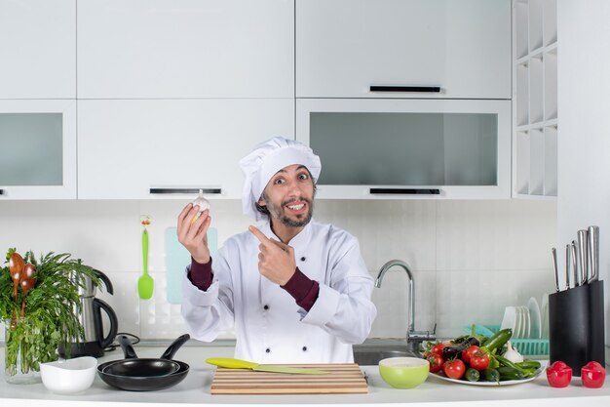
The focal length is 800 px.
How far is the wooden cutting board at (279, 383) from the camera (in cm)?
192.1
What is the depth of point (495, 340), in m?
2.04
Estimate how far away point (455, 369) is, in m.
1.96
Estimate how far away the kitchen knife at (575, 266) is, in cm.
214.8
